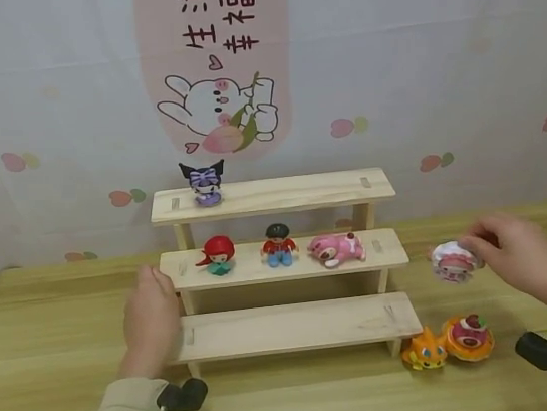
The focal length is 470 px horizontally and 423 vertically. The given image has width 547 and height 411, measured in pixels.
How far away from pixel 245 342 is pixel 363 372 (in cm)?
14.1

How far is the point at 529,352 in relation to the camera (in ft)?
1.457

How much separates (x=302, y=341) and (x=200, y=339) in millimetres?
120

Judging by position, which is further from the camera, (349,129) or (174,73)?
(349,129)

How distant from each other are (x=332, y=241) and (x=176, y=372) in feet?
0.812

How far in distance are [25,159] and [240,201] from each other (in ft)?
0.937

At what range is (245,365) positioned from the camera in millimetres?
559

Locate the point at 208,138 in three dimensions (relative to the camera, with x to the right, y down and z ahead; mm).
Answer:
(-85, -97, 610)

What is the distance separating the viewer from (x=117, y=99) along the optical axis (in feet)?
1.821

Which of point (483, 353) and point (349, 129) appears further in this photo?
point (349, 129)

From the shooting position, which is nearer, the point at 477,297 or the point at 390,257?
the point at 390,257

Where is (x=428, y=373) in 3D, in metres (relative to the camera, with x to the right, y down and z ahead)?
(0.175, 0.211, 0.551)

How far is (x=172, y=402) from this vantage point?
0.464m

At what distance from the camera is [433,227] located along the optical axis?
29.10 inches

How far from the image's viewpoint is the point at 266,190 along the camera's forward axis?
60.2cm

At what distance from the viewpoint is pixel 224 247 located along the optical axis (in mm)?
539

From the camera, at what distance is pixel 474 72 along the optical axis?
59.3cm

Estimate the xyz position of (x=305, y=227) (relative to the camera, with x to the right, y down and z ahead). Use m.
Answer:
(0.050, 0.039, 0.766)

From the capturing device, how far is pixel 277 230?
1.779 feet

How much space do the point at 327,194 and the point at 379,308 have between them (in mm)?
165

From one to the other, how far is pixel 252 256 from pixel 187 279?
85mm
